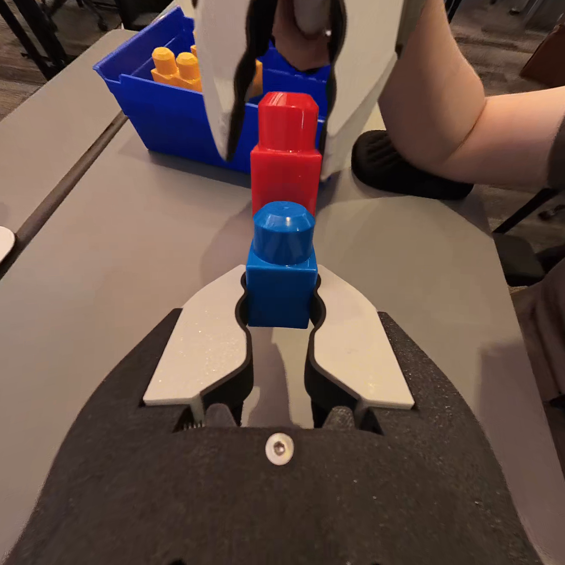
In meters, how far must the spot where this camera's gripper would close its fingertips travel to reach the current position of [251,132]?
0.23

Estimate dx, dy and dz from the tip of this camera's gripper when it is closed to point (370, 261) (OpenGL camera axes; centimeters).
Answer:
(11.2, 1.9, -15.6)

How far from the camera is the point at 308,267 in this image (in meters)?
0.10

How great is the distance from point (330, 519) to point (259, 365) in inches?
7.93

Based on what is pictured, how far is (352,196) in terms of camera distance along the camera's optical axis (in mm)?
350

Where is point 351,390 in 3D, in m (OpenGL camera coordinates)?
(0.019, -0.030, -0.065)

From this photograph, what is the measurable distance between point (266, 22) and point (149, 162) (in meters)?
0.31

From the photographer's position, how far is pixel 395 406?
0.06 meters

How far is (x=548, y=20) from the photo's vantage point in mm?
2550

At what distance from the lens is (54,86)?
1.376 feet

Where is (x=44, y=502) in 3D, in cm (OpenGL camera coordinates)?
(-4.5, -4.1, -4.5)

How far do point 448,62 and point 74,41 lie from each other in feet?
9.85

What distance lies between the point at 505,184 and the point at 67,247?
56.0cm

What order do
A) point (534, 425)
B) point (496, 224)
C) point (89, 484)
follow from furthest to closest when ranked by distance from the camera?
point (496, 224) → point (534, 425) → point (89, 484)

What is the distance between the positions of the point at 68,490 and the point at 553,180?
0.45m

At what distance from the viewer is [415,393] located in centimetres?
6.5

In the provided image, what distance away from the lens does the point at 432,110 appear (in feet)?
0.94

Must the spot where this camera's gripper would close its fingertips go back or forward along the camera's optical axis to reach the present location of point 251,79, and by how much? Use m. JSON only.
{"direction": "back", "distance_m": 0.026}

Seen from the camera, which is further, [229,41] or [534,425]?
[534,425]

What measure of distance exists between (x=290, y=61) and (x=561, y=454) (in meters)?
0.46

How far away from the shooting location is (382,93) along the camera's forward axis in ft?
0.94

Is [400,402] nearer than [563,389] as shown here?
Yes

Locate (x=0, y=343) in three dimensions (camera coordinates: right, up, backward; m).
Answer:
(-0.271, -0.059, -0.228)

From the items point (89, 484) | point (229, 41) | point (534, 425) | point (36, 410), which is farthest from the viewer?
point (534, 425)

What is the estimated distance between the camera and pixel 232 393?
70 millimetres

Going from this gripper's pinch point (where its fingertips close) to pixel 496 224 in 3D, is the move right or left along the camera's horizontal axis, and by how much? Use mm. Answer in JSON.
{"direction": "right", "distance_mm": 1172}

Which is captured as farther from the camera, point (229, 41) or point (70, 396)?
point (70, 396)
